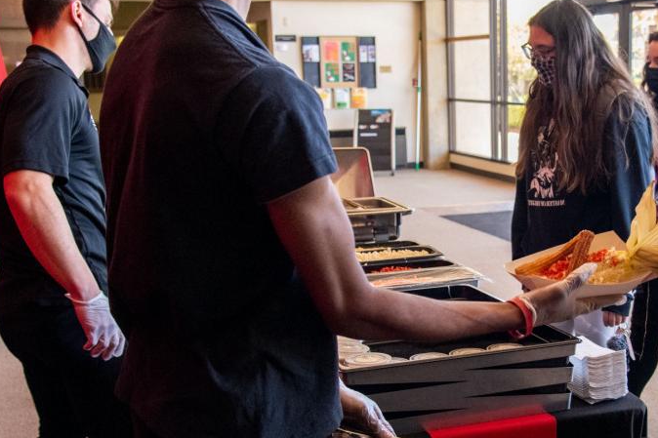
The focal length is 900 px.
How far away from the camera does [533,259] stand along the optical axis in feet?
5.98

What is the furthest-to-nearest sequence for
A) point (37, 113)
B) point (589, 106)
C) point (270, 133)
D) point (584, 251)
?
point (589, 106), point (37, 113), point (584, 251), point (270, 133)

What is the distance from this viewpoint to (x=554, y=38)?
111 inches

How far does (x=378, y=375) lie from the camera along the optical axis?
1751 millimetres

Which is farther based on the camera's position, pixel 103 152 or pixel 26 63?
pixel 26 63

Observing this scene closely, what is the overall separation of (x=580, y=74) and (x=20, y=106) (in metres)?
1.60

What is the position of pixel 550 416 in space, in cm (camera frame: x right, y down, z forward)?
(45, 40, 178)

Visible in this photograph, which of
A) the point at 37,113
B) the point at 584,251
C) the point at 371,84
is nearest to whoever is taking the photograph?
the point at 584,251

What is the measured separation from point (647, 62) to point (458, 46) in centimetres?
1038

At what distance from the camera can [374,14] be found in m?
14.0

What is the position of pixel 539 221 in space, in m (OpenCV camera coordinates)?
(0.70, 0.01, 2.91)

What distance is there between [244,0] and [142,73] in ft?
0.60

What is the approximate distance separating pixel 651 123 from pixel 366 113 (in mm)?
10968

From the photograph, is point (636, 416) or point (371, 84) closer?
point (636, 416)

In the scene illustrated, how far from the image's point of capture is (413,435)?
5.75ft

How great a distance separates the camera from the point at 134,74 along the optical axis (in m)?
1.29

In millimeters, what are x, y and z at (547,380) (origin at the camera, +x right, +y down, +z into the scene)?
(447, 333, 1793)

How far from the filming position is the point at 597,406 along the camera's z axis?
182cm

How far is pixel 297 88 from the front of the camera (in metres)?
1.19

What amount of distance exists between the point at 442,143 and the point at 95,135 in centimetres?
1191

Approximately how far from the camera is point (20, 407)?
449cm

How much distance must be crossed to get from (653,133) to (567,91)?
0.33 meters

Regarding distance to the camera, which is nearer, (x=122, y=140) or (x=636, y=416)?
(x=122, y=140)
